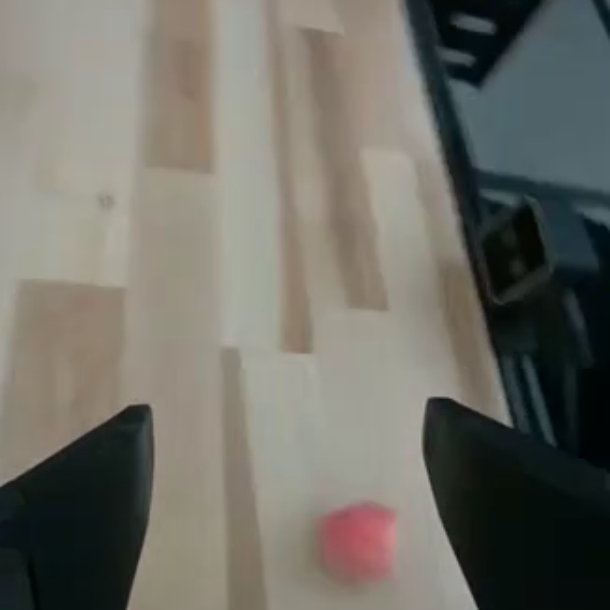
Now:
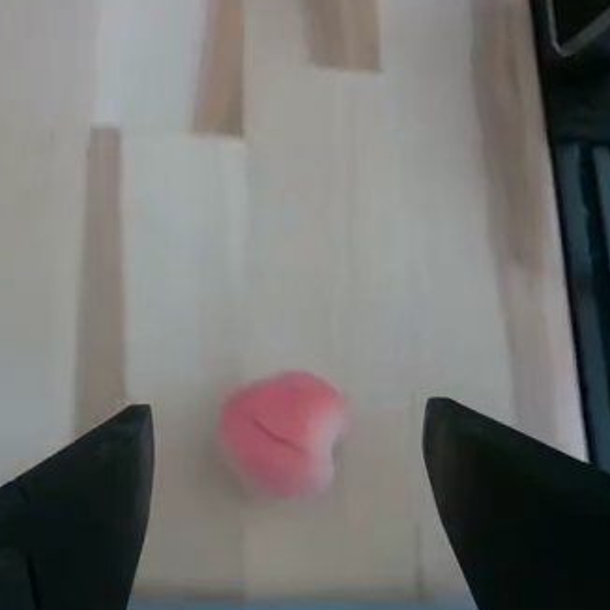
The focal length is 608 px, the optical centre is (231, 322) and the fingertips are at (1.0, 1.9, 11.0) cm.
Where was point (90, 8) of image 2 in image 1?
[214, 272]
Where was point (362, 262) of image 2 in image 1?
[393, 431]
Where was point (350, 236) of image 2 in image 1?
[384, 415]
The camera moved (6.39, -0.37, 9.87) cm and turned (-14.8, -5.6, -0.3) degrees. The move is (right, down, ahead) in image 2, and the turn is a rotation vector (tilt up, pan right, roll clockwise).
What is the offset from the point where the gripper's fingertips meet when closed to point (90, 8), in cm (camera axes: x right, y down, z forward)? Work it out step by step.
Match in image 1: (214, 272)
Lens distortion: small
Corrected for the turn = (214, 272) rotated by (14.8, 5.6, 0.3) degrees = (275, 106)
Shift in x = 275 - 90 = 185 px
Pixels from centre = 275 - 231 = 44 px
Depth = (focal length * move right - pixels from centre * move ahead) / shift = (608 * 6.39 - 44 * 9.87) / 185 = (3885.12 - 434.28) / 185 = 3450.84 / 185 = 18.7 cm
Right of the camera ~ -4.4 cm
Down from the camera ~ -9.8 cm
Offset = (right, down, depth) - fingertips = (-4.4, -9.8, 18.7) - (1.0, 1.9, 11.0) = (-5.4, -11.7, 7.7) cm
Between the fingers? no
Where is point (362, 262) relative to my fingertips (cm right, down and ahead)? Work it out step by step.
Match in image 1: (393, 431)
Lens distortion: small
Corrected for the turn = (393, 431) rotated by (14.8, 5.6, 0.3) degrees = (456, 275)
Shift in x = 456 - 362 = 94 px
Pixels from centre = 456 - 231 = 225 px
Depth = (focal length * move right - pixels from centre * move ahead) / shift = (608 * 6.39 - 225 * 9.87) / 94 = (3885.12 - 2220.75) / 94 = 1664.37 / 94 = 17.7 cm
Right of the camera = (x - centre x) * depth / focal length = (362 - 231) * 17.7 / 608 = 3.8 cm
Down from the camera = (y - centre y) * depth / focal length = (262 - 322) * 17.7 / 608 = -1.7 cm
Offset = (right, down, depth) - fingertips = (3.8, -1.7, 17.7) - (1.0, 1.9, 11.0) = (2.8, -3.6, 6.7) cm
Between the fingers? no
